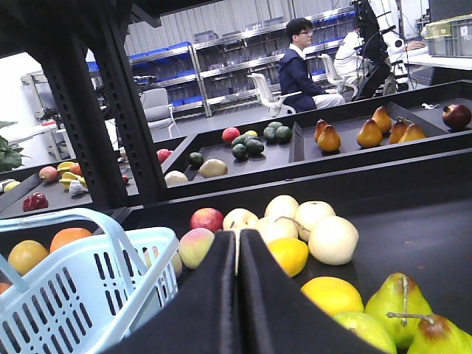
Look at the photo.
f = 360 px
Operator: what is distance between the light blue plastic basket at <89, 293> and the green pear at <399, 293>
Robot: The vector from the light blue plastic basket at <89, 293> to the green pear at <399, 293> has a length of 44.4 centimetres.
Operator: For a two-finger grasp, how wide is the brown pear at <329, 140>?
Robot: Edge to edge, the brown pear at <329, 140> spans 7.0 centimetres.
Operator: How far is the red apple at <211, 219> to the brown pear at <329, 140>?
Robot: The Euclidean distance from the red apple at <211, 219> to the brown pear at <329, 140> measures 57.6 centimetres.
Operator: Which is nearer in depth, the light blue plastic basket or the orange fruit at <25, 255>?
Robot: In the comparison between the light blue plastic basket and the orange fruit at <25, 255>, the closer to the camera is the light blue plastic basket.
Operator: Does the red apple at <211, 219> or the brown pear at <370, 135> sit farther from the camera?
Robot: Between the red apple at <211, 219> and the brown pear at <370, 135>, the one lying at greater depth is the brown pear.
